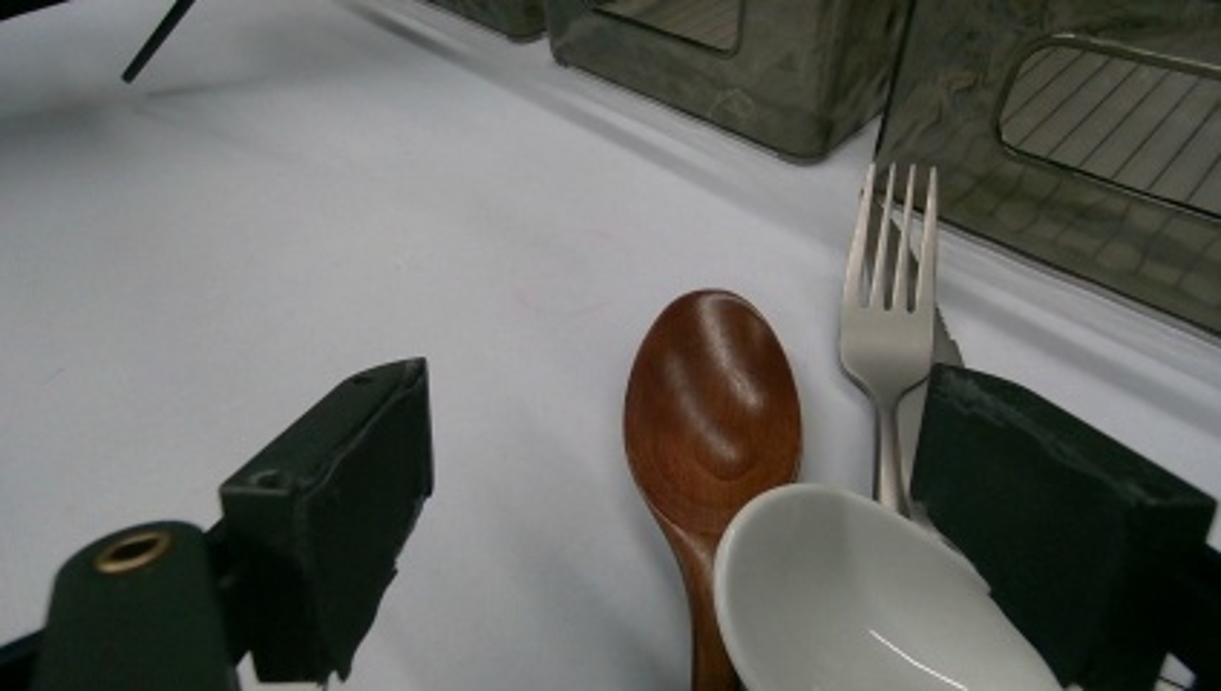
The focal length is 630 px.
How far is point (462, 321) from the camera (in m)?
0.189
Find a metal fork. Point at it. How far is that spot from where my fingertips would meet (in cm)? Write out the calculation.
Where the fingertips would meet: pixel (658, 394), depth ≈ 11.2 cm
Metal fork: pixel (882, 315), depth ≈ 16.5 cm
Forward = object depth − fingertip depth = 16.5 − 11.2 = 5.3 cm
Right of the fingertips ≈ 6.4 cm
Down from the fingertips ≈ -1.7 cm
Total distance = √(forward² + right² + down²) = √(5.3² + 6.4² + (-1.7)²) = 8.5 cm
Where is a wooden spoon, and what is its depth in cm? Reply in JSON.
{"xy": [709, 407], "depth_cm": 14.4}
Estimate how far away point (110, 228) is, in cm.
24.2
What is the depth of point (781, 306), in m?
0.181
